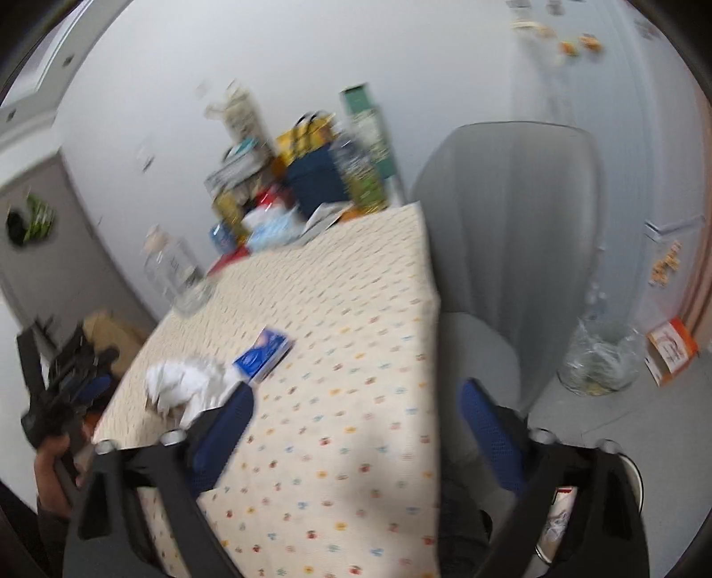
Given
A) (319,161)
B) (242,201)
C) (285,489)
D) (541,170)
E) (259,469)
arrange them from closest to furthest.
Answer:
(285,489)
(259,469)
(541,170)
(319,161)
(242,201)

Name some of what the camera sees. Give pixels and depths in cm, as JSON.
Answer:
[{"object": "dotted cream tablecloth", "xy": [337, 347], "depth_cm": 30.9}]

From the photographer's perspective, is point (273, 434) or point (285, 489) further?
point (273, 434)

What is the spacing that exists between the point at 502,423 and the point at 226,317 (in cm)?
50.2

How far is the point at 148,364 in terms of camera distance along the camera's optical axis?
0.47m

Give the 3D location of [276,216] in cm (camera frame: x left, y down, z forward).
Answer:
(20.9, -22.5, 65.9)

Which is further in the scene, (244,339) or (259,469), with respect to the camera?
(244,339)

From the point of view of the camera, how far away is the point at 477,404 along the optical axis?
0.304 ft

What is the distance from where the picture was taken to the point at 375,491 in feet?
0.55

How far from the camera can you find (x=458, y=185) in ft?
1.77

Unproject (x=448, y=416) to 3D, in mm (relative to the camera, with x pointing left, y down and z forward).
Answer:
(-179, 222, 488)

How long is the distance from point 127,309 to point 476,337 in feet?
7.04

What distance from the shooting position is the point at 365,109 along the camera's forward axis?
0.75 metres

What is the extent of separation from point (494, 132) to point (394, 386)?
532mm

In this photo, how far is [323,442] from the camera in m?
0.22

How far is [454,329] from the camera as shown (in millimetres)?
655

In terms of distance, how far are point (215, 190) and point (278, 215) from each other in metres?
0.39

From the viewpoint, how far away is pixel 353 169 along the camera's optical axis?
0.57 m
